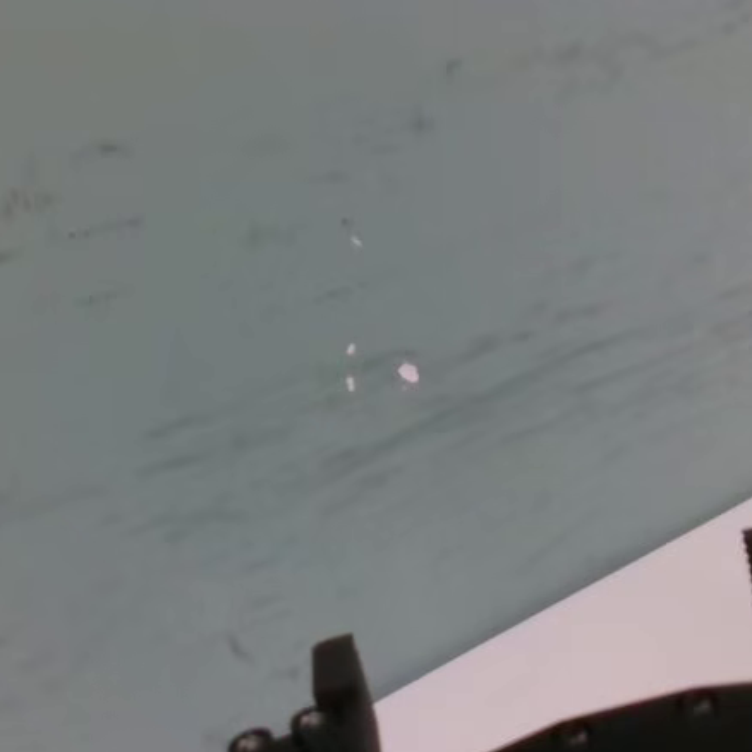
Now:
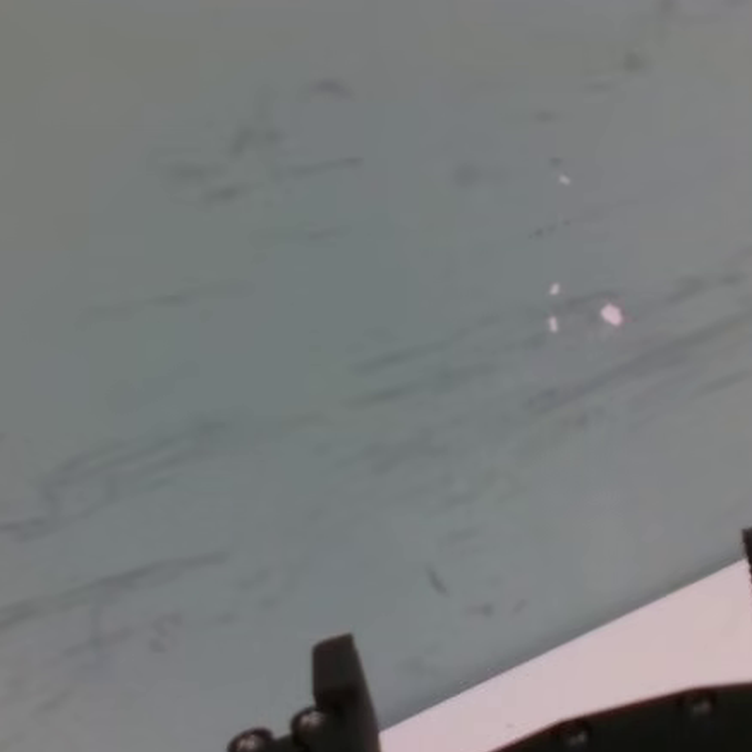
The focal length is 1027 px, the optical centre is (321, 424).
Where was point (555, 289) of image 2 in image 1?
[351, 349]
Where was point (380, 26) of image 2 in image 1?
[155, 88]
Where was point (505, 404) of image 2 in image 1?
[304, 466]
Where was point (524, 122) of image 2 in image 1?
[310, 185]
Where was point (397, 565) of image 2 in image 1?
[196, 636]
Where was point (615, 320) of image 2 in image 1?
[412, 378]
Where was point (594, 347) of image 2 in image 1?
[392, 406]
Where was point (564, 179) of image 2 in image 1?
[353, 240]
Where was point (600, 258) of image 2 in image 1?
[393, 318]
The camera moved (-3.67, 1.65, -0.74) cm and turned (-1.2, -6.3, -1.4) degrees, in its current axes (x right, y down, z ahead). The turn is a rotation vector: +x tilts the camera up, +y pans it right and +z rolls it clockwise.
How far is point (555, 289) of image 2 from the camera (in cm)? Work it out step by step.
In image 1: (351, 349)
Lens distortion: small
Corrected for the turn = (351, 349) rotated by (1.2, 6.3, 1.4) degrees = (467, 329)
Parallax in x = 467 - 555 = -88 px
Pixels from centre = 467 - 321 = 146 px
Depth = (focal length * move right - pixels from centre * move ahead) / parallax = (1027 * (-3.67) - 146 * (-0.74)) / (-88) = (-3769.09 - (-108.04)) / (-88) = -3661.05 / (-88) = 41.6 cm
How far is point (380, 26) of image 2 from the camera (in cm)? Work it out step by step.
In image 1: (155, 88)
Lens distortion: small
Corrected for the turn = (155, 88) rotated by (1.2, 6.3, 1.4) degrees = (277, 65)
Parallax in x = 277 - 380 = -103 px
Pixels from centre = 277 - 321 = -44 px
Depth = (focal length * move right - pixels from centre * move ahead) / parallax = (1027 * (-3.67) - (-44) * (-0.74)) / (-103) = (-3769.09 - 32.56) / (-103) = -3801.65 / (-103) = 36.9 cm
